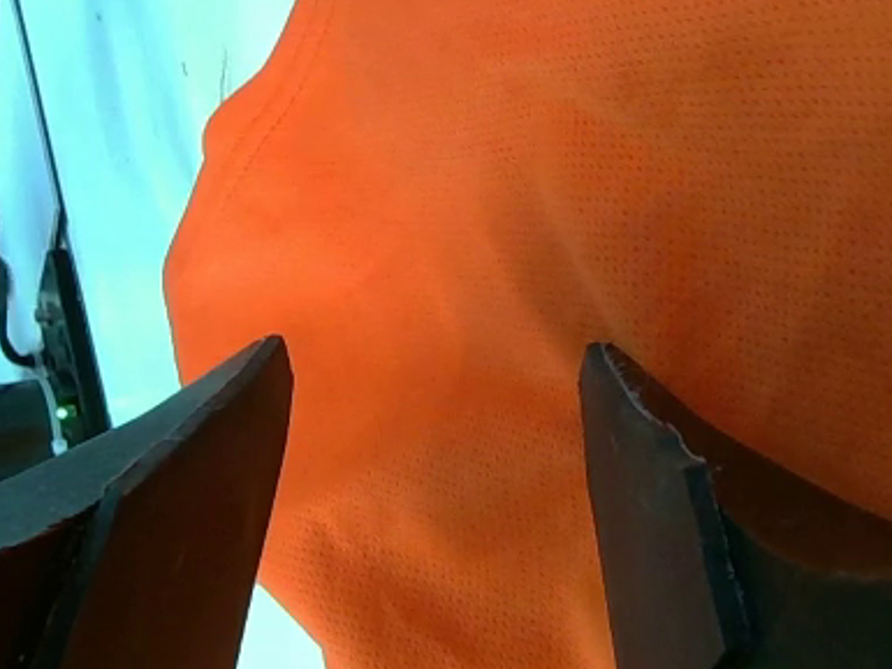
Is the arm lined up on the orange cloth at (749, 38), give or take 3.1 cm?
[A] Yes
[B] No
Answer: [B]
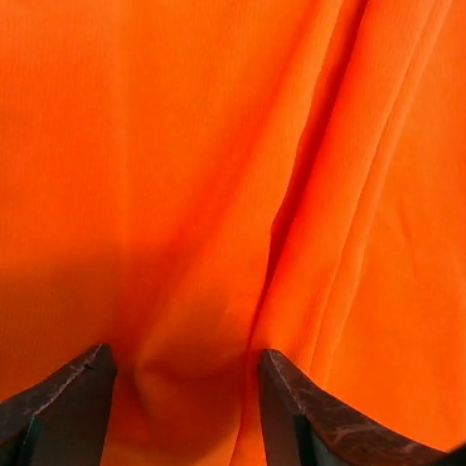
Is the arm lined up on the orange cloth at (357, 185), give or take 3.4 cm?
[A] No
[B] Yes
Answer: [A]
